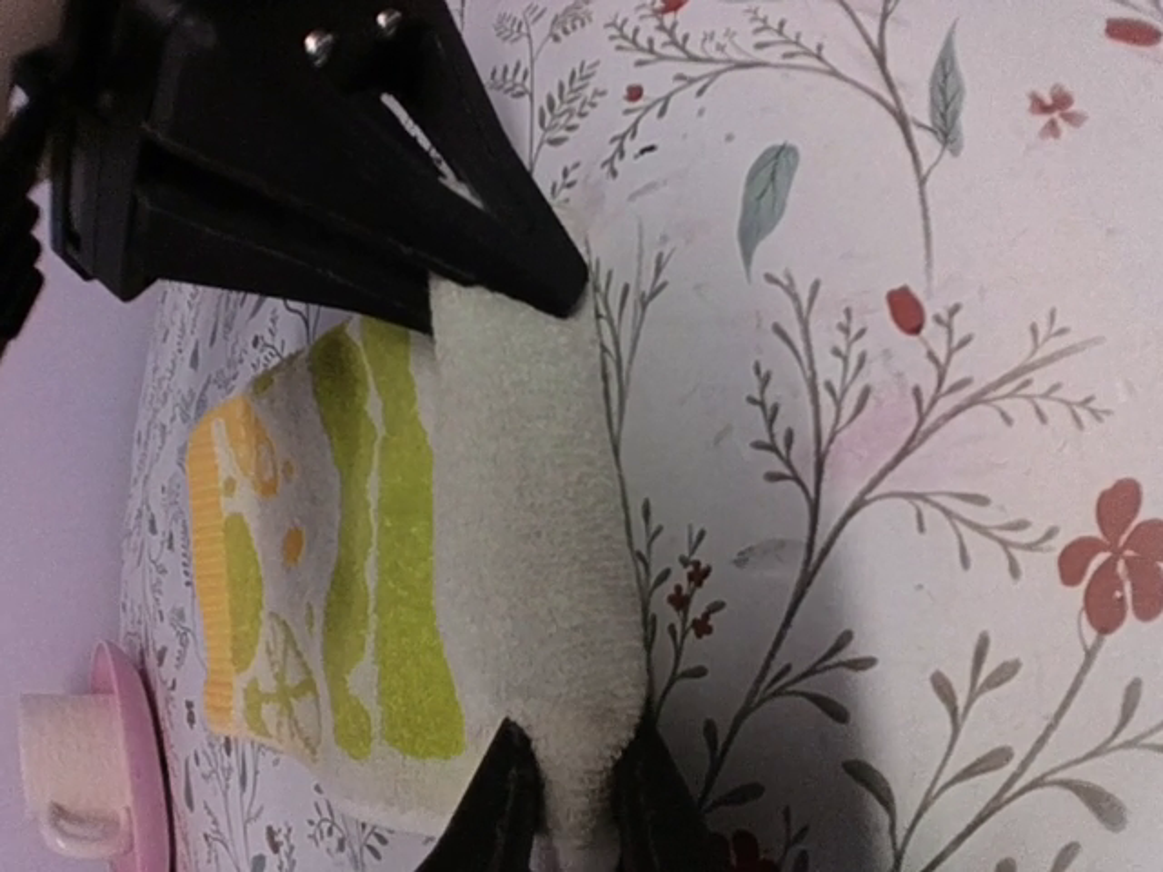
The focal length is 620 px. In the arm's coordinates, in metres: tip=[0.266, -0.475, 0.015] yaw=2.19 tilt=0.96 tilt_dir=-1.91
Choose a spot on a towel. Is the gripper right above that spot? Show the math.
Towel: pixel (413, 573)
Going straight down, the gripper lands at: (578, 740)
Gap right in the image ~ -0.039 m
Gap up in the image ~ 0.029 m
Image right, in the arm's axes = (cos(yaw), sin(yaw)) = (cos(2.19), sin(2.19)) = (-0.580, 0.814)
Image up, in the arm's axes = (-sin(yaw), cos(yaw)) = (-0.814, -0.580)
Move = gap right * image right + gap up * image up = -0.039 * (-0.580, 0.814) + 0.029 * (-0.814, -0.580) = (-0.001, -0.049) m
New position = tip + move = (0.266, -0.475) + (-0.001, -0.049) = (0.265, -0.524) m
Distance to move = sqrt((-0.001)**2 + (-0.049)**2) = 0.049 m
Lined up (within 0.02 m)? 0.049 >= 0.02, so no
